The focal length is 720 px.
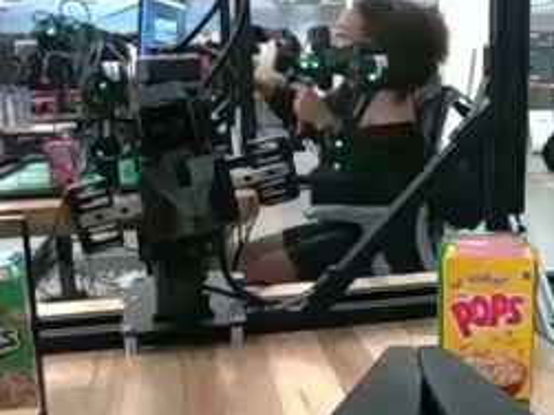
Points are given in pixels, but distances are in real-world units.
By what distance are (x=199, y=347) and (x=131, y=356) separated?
0.220ft

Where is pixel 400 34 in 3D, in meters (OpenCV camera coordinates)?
(0.318, -0.438, 1.823)

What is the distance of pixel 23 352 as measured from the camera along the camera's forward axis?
1.677 feet

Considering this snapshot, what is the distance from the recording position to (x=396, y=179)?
6.111ft

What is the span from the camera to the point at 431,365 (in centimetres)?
9.5

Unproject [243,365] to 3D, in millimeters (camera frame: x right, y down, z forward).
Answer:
(-30, 150, 679)

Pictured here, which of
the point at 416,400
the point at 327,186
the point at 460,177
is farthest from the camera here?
the point at 327,186

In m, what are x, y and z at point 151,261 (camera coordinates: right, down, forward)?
(-0.127, 0.057, 0.753)

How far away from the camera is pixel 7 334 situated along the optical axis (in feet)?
1.670

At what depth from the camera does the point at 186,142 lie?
24.51 inches

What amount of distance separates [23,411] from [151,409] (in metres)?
0.123

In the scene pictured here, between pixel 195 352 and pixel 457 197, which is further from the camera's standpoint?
pixel 457 197

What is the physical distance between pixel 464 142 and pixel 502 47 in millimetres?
105

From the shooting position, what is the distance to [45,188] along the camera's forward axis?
193.5cm

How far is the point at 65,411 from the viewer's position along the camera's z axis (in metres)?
0.608

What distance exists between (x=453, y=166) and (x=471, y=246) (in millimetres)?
203

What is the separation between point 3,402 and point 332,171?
1.458 meters

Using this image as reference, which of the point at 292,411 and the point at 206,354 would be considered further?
the point at 206,354

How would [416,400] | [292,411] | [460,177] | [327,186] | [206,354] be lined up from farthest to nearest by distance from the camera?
[327,186] → [460,177] → [206,354] → [292,411] → [416,400]

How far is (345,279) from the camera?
774mm

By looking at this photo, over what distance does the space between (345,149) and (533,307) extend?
1.334m

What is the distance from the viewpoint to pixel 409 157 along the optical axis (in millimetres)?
1856
